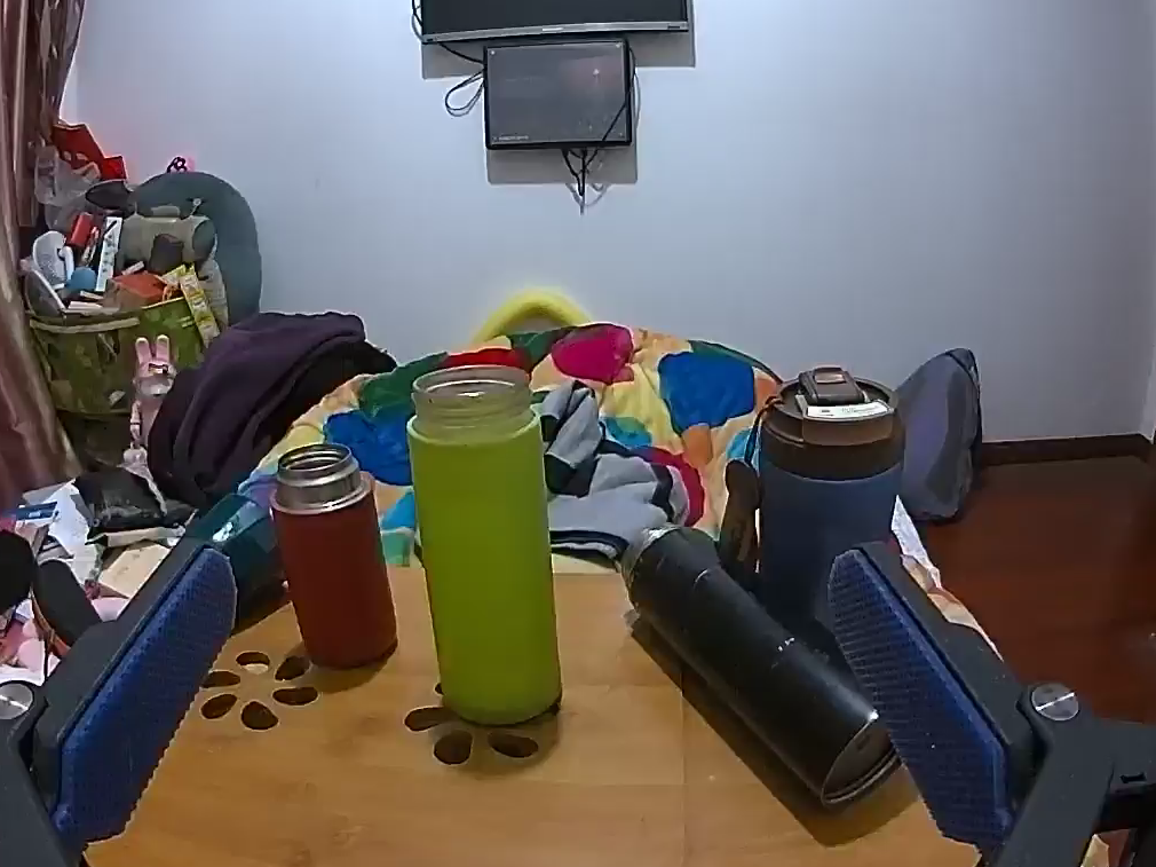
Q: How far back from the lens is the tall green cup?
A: 12.0 in.
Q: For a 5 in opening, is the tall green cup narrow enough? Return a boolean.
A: True
